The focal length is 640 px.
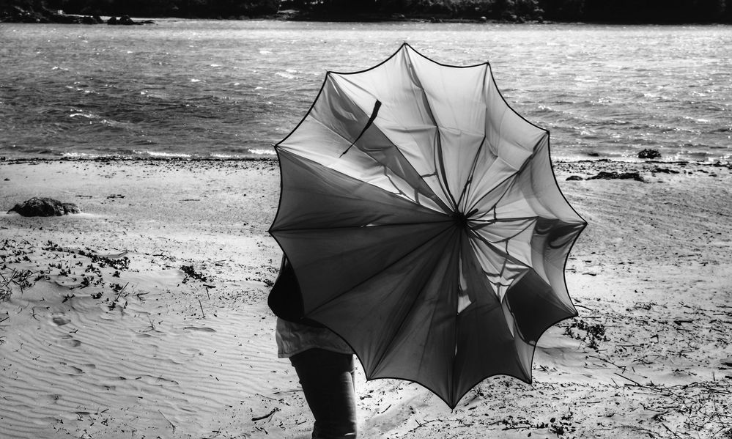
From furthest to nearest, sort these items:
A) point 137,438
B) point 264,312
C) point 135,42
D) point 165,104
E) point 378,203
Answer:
point 135,42 → point 165,104 → point 264,312 → point 137,438 → point 378,203

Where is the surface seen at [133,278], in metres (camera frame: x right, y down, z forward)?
(-2.42, 0.62, 6.70)

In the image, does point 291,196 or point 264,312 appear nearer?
point 291,196

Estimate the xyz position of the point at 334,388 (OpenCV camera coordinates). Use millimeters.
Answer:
(-152, 815, 3094)

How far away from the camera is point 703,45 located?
6219 cm

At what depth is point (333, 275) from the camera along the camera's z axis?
8.98 ft

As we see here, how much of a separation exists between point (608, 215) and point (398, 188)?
880cm

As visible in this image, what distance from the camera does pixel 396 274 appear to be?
2746 millimetres

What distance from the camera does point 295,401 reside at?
5.23 metres

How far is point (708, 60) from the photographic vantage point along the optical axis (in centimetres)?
4700

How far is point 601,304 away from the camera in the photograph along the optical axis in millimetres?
6852

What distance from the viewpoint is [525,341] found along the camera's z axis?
9.72 feet

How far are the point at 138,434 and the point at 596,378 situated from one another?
3.63 metres

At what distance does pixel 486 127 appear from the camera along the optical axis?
111 inches

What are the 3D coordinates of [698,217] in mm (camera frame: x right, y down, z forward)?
(5439, -36, 10500)

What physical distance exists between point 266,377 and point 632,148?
16.6 metres

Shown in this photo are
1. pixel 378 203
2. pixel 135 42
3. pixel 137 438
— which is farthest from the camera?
pixel 135 42

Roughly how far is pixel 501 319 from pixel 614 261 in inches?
249

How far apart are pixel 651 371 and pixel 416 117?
375 cm

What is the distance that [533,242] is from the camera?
9.46 feet

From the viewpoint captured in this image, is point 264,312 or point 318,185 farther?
point 264,312

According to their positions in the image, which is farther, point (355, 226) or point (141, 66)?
point (141, 66)

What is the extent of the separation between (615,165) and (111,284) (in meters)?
12.9
